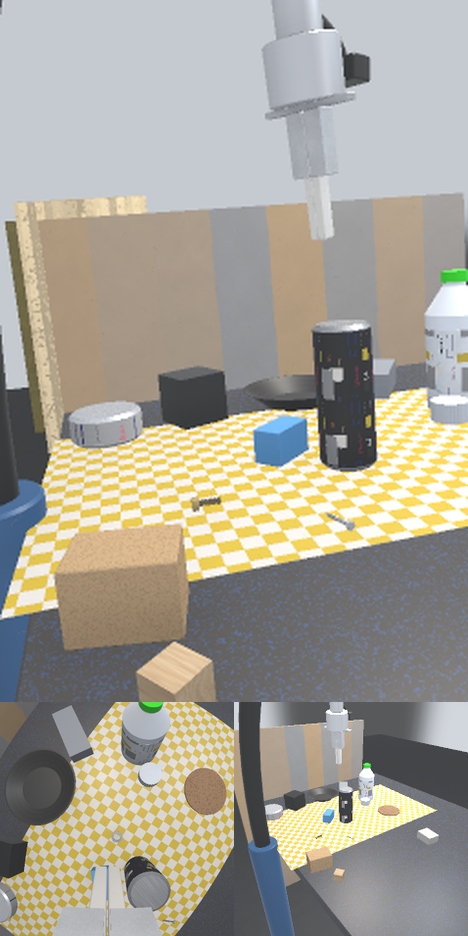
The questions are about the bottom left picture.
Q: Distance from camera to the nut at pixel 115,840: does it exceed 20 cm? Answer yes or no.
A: Yes
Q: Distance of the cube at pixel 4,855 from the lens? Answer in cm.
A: I'd say 29 cm.
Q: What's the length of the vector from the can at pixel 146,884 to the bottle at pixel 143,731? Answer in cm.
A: 19 cm
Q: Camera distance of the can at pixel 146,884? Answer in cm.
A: Roughly 22 cm from the viewpoint.
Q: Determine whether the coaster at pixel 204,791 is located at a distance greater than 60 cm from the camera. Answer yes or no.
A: No
